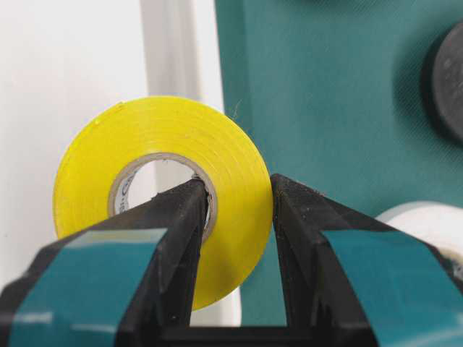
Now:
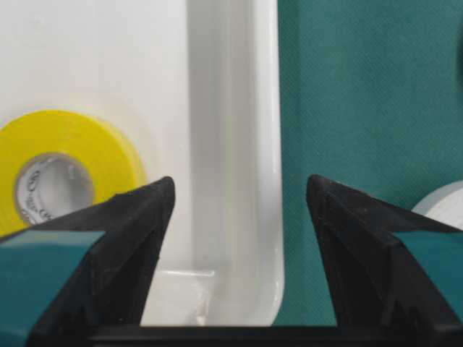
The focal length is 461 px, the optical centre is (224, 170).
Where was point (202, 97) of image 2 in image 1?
hidden
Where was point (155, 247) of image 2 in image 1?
on the gripper
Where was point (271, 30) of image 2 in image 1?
[216, 87]
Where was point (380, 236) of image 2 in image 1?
on the gripper
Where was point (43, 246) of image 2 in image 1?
on the gripper
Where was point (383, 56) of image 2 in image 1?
[326, 95]
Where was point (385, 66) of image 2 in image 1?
[328, 104]
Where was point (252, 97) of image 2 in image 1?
hidden
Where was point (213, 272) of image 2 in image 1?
hidden
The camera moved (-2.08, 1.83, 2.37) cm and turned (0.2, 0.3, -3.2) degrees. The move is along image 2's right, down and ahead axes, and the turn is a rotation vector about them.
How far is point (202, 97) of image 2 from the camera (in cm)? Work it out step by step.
Match in image 1: hidden, so can't triangulate
Estimated depth: about 21.8 cm
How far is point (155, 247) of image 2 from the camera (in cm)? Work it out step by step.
Match in image 1: it moves with the camera, so can't triangulate
Estimated depth: about 14.3 cm
